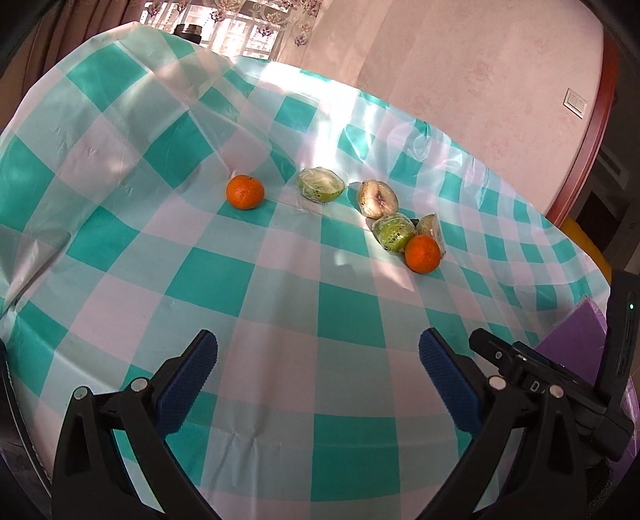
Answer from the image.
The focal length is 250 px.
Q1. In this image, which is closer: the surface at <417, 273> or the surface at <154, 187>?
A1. surface at <154, 187>

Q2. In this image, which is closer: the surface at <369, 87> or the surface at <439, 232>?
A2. surface at <439, 232>

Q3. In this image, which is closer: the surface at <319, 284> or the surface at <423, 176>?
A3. surface at <319, 284>

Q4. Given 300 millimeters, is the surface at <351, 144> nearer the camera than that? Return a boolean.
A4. False

